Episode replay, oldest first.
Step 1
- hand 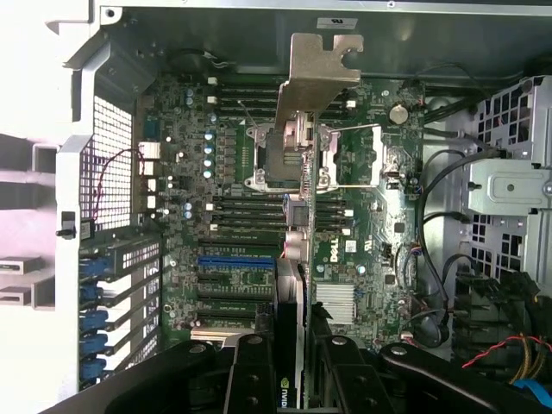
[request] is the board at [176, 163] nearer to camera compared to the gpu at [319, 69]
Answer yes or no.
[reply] no
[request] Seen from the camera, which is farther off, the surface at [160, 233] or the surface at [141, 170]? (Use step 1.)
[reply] The surface at [160, 233] lies farther out.
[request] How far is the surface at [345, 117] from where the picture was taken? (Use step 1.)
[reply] Close to 14.5 inches.
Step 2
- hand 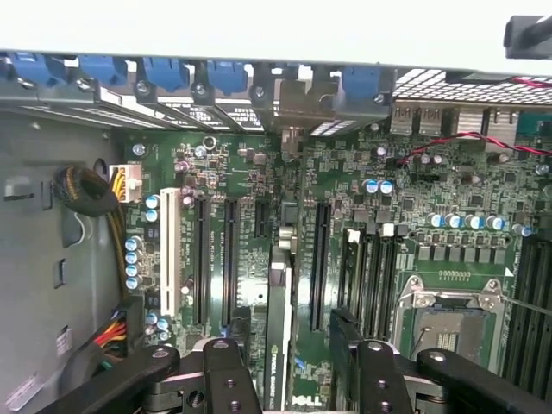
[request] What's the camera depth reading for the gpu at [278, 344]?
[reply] Maybe 6.8 inches.
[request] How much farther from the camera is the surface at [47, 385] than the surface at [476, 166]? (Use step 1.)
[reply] Something like 4.7 inches.
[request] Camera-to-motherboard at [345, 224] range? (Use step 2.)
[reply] Roughly 9.1 inches.
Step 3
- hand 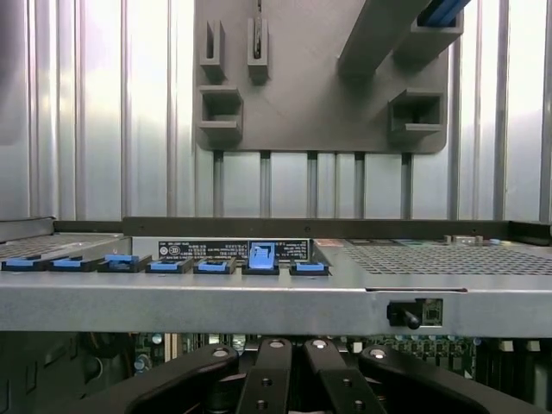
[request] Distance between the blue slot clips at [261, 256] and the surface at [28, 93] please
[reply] The distance is about 10.7 inches.
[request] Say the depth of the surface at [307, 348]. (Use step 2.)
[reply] About 9.6 inches.
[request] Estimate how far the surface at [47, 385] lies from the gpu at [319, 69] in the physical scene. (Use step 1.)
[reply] Roughly 19.4 inches in a straight line.
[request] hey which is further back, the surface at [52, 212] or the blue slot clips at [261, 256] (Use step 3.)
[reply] The surface at [52, 212] sits farther back.
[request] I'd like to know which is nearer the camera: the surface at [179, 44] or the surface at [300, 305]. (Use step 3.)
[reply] It looks like the surface at [300, 305] is nearer.
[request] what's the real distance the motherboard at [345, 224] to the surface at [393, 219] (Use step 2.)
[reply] Just about 1.3 inches.
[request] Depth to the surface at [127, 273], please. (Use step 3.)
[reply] Its depth is about 5.4 inches.
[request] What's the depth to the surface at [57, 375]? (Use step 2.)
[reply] Approximately 7.1 inches.
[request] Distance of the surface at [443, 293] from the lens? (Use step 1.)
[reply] I'd say 13.7 inches.
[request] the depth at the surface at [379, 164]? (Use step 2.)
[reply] Roughly 8.9 inches from the viewpoint.
